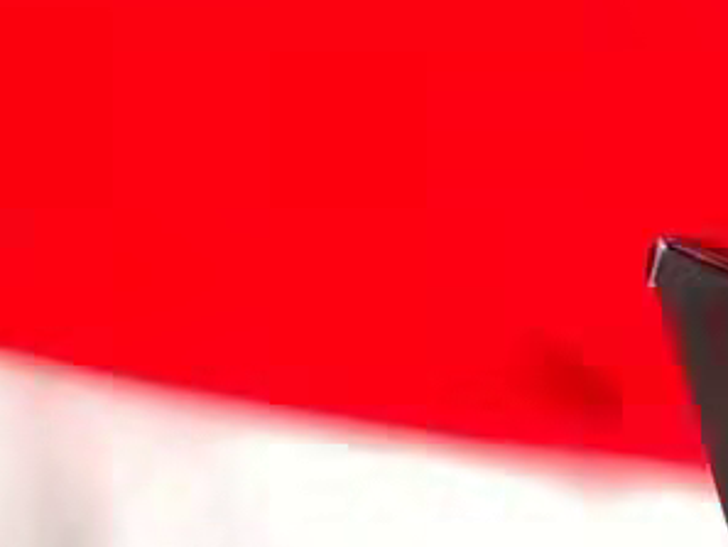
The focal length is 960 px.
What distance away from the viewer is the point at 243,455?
0.510 ft

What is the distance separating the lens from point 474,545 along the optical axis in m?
0.15

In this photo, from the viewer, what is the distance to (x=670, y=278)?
0.10 metres

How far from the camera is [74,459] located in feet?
0.52

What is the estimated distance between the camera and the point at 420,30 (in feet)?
0.57

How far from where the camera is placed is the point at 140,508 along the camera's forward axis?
0.16 metres

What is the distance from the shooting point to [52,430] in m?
0.16

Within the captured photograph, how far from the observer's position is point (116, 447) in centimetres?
15.8

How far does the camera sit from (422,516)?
0.15 metres
